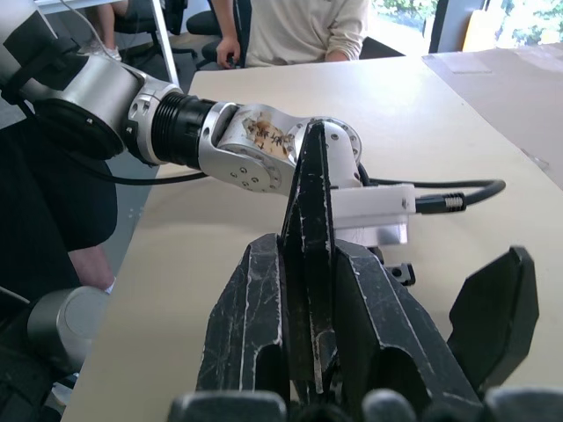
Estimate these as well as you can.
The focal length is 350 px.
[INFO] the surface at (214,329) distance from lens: 62 mm.
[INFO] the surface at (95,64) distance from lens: 254 mm.
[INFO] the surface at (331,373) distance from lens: 87 mm.
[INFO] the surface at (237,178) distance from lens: 264 mm.
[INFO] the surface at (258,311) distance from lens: 62 mm.
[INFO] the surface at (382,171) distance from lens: 348 mm.
